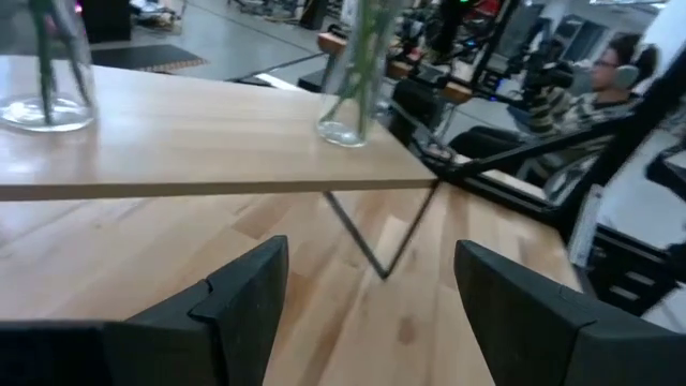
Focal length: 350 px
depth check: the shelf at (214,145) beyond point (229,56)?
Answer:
no
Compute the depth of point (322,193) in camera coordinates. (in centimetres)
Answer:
54.2 cm from the camera.
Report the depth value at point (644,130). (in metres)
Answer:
Estimated at 0.551 m.
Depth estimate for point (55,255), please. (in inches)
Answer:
The depth is 12.8 in.
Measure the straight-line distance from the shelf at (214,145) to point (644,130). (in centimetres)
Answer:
Just about 64.9 cm.
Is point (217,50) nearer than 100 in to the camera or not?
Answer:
no
